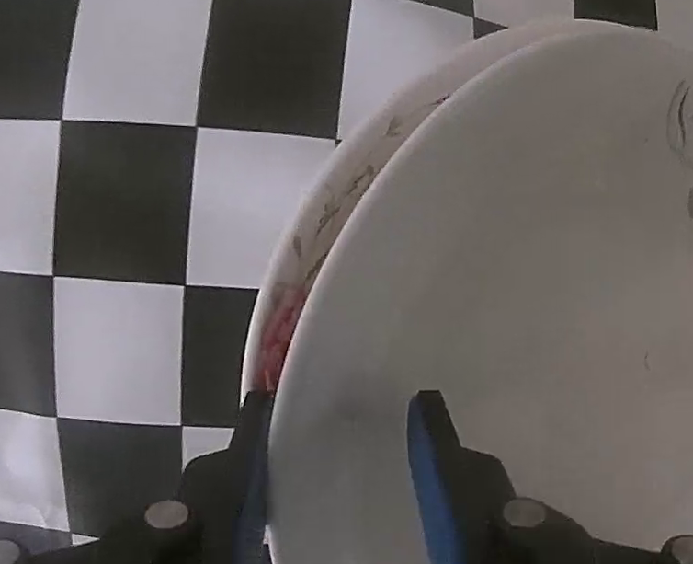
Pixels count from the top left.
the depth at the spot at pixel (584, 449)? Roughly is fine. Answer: 16 cm
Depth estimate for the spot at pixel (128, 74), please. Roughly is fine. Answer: 18 cm
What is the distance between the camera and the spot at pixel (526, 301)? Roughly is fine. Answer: 14 cm
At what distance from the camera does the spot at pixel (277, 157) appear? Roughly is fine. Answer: 19 cm
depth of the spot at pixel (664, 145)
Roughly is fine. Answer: 14 cm
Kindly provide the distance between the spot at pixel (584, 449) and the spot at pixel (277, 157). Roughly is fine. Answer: 14 cm
